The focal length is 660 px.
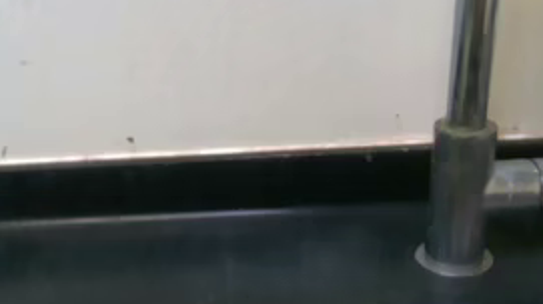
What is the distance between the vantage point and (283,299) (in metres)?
0.366

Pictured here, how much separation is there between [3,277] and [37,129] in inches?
6.01

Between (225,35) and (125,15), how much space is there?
7.6cm

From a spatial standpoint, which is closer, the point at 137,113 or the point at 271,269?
the point at 271,269

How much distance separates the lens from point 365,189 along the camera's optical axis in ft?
1.607

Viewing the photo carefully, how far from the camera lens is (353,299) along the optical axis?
361 millimetres

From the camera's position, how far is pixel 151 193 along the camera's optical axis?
0.500 m

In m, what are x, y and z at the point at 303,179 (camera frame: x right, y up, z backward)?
(0.024, -0.021, -0.494)

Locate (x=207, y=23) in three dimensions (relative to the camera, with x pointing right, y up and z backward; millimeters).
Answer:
(-48, 96, -497)

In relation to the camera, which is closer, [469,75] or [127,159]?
[469,75]

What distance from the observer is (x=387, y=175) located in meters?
0.486

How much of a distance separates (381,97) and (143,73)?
0.185 m

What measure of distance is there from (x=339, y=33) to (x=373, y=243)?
0.172 m

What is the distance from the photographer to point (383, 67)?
50.7cm

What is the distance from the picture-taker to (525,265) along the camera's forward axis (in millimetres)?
378

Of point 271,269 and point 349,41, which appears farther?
point 349,41

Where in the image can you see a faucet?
[473, 43]

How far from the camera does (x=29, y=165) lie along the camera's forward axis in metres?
0.504
